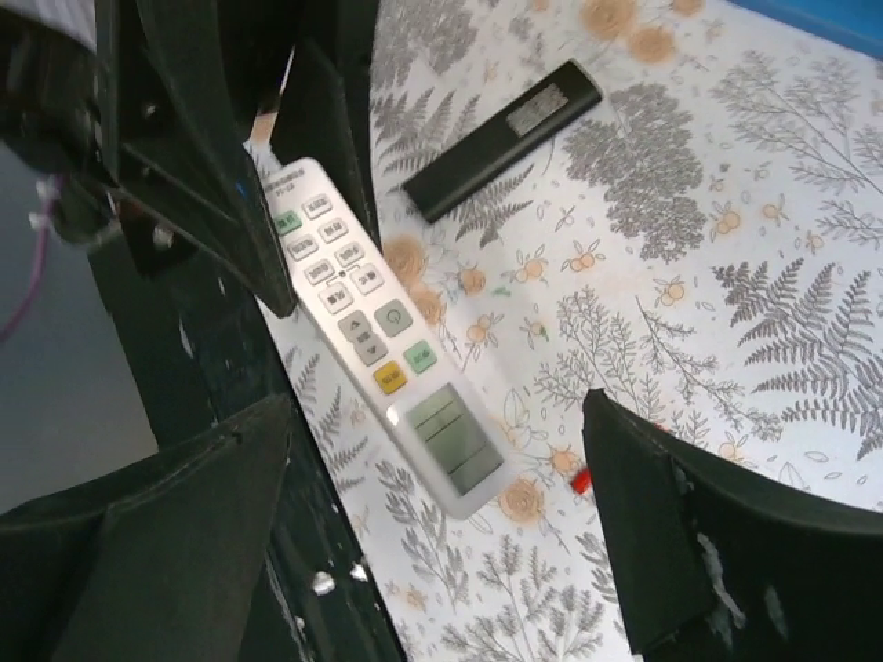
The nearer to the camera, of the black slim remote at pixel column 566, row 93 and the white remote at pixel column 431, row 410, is the white remote.
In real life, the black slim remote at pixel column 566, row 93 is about 5.9 inches long.
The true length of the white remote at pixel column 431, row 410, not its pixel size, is 5.8 inches.
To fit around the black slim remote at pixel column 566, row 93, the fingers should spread 1.5 inches.
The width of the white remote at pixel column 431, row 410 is 1.4 inches.
